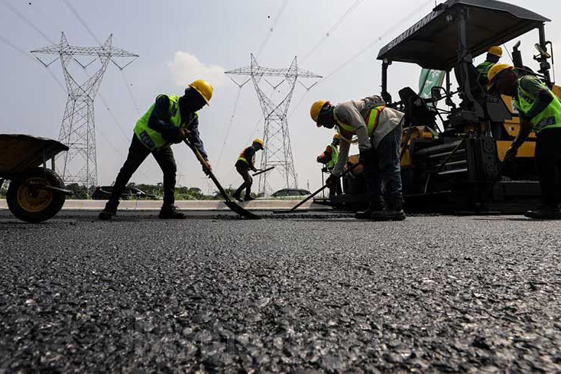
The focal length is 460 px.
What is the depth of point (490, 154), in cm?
437.0
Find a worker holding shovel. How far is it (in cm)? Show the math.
Location: (160, 141)
Edge pixels: (109, 219), (199, 79)
Apparent size = sqrt((199 - 109)**2 + (219 - 79)**2) = 166 px
Actual size ~ 161.3 cm
Depth = focal length * actual size / apparent size = 460 * 161.3 / 166 = 447.0 cm
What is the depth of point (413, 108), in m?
5.345
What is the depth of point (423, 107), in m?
5.307
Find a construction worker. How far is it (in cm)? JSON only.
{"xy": [546, 133], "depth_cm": 387.4}
